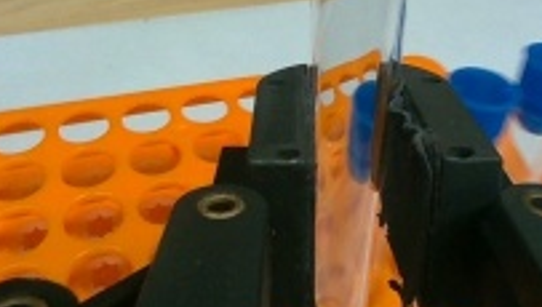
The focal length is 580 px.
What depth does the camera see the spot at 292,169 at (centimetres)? 7.2
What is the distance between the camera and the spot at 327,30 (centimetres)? 7.2
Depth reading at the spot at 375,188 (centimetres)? 8.7
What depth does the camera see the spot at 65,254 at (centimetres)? 17.4
